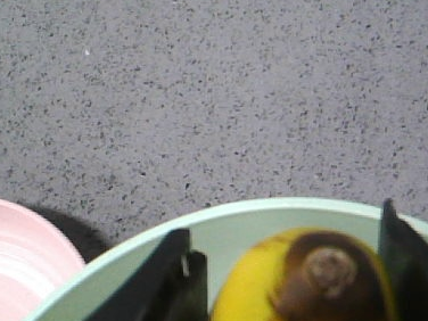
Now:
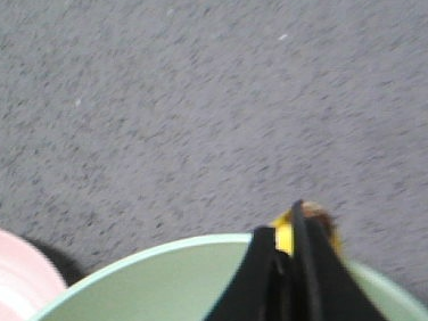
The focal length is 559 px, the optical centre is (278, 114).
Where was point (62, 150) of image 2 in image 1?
[73, 108]
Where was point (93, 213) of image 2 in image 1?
[113, 176]
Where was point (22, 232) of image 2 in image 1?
[35, 201]
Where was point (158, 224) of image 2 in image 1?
[187, 185]
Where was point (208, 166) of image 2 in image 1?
[239, 115]
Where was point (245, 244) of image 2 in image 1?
[290, 206]
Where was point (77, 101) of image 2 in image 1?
[86, 52]
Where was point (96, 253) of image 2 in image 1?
[119, 220]
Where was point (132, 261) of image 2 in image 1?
[150, 234]
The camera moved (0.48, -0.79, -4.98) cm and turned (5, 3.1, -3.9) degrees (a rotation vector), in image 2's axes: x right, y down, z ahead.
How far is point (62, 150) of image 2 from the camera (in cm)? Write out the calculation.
Match in image 1: (73, 108)
Lens distortion: small
With the camera's turn undone = (73, 108) rotated by (-5, -3.1, 3.9) degrees = (37, 142)
Shift in x = 37 − 62 = -25 px
Pixels from centre = 37 − 278 = -241 px
Depth = (focal length × move right − pixels from centre × move ahead) ÷ shift = (559 × 0.48 − (-241) × (-4.98)) ÷ (-25) = (268.32 − 1200.18) ÷ (-25) = -931.86 ÷ (-25) = 37.3 cm
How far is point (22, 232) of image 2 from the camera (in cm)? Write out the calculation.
Match in image 1: (35, 201)
Lens distortion: small
With the camera's turn undone = (35, 201) rotated by (-5, -3.1, 3.9) degrees = (-14, 236)
Shift in x = -14 − 22 = -36 px
Pixels from centre = -14 − 278 = -292 px
Depth = (focal length × move right − pixels from centre × move ahead) ÷ shift = (559 × 0.48 − (-292) × (-4.98)) ÷ (-36) = (268.32 − 1454.16) ÷ (-36) = -1185.84 ÷ (-36) = 32.9 cm
